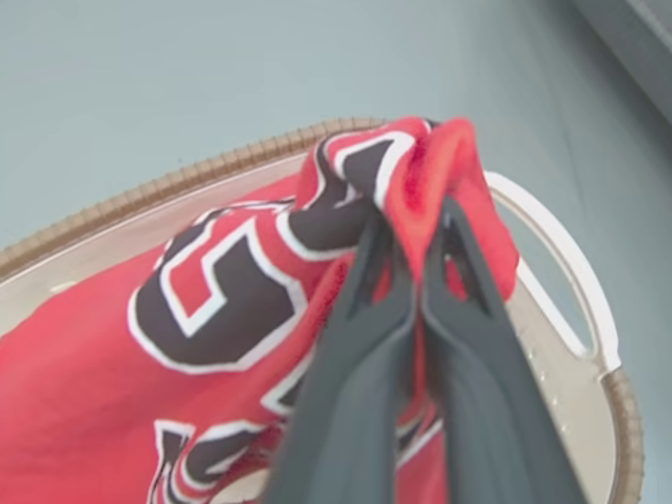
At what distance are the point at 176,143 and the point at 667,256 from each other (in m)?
0.383

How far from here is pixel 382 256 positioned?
3.63 inches

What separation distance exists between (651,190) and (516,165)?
11.3 centimetres

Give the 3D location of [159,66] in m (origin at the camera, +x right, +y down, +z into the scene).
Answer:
(-0.137, -0.147, 0.530)

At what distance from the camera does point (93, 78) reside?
1.720ft

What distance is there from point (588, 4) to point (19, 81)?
44.4 centimetres

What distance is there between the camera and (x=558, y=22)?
56.6 cm

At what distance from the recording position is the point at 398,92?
52.9 cm

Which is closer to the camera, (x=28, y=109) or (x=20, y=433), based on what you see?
(x=20, y=433)

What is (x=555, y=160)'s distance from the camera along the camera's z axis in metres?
0.508

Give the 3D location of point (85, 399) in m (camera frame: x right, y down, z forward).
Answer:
(-0.049, 0.029, 0.143)

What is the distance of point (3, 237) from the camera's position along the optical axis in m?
0.475

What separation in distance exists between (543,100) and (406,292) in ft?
1.630

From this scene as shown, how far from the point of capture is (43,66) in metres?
0.527

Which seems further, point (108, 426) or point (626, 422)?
point (626, 422)

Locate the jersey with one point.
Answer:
(210, 339)

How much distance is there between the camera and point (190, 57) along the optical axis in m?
0.536

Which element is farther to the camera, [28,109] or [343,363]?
[28,109]
